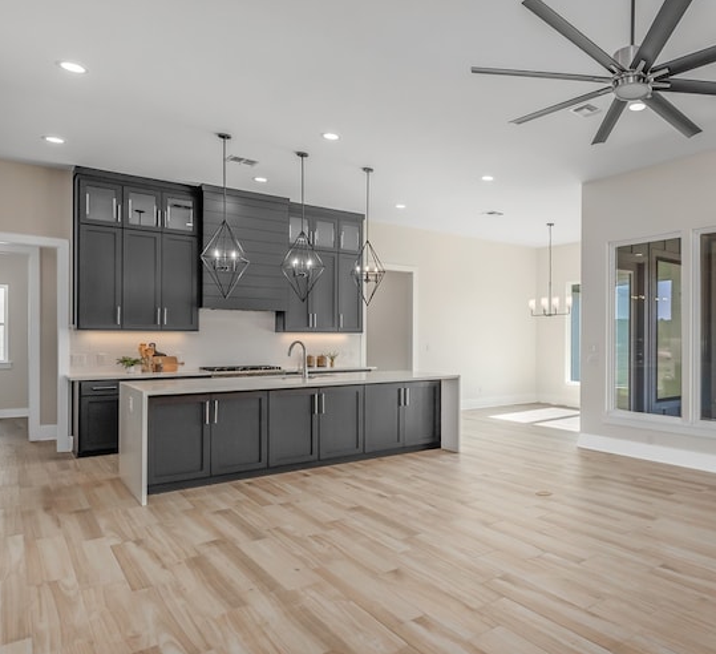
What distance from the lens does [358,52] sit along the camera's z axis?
349 centimetres

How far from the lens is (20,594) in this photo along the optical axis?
8.62 ft

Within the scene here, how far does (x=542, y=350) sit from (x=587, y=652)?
9.00m

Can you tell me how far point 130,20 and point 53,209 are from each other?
3579 mm

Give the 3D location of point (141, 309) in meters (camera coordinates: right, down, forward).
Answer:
(-2.47, -0.20, 6.29)

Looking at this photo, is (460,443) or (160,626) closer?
(160,626)

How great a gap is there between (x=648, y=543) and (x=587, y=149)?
3562 mm

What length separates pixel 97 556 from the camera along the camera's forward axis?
10.2 ft

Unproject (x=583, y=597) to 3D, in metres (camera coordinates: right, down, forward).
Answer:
(1.09, 1.30, 2.54)

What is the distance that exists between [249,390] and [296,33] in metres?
2.73

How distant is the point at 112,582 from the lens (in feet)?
9.04

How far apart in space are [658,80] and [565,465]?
3.64 metres

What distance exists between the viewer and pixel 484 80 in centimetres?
378

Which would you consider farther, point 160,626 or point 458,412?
point 458,412

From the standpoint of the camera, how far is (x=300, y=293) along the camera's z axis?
7.44 metres

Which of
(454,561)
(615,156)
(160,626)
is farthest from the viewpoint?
(615,156)

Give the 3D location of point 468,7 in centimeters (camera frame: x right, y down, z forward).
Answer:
(61, -175, 299)

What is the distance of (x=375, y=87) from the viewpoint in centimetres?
396

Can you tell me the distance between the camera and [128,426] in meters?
4.58

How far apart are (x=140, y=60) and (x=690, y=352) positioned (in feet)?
17.6

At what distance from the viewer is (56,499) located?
4205 mm

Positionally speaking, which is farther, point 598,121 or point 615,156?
point 615,156

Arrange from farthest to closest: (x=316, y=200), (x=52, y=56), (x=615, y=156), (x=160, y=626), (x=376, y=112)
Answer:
1. (x=316, y=200)
2. (x=615, y=156)
3. (x=376, y=112)
4. (x=52, y=56)
5. (x=160, y=626)
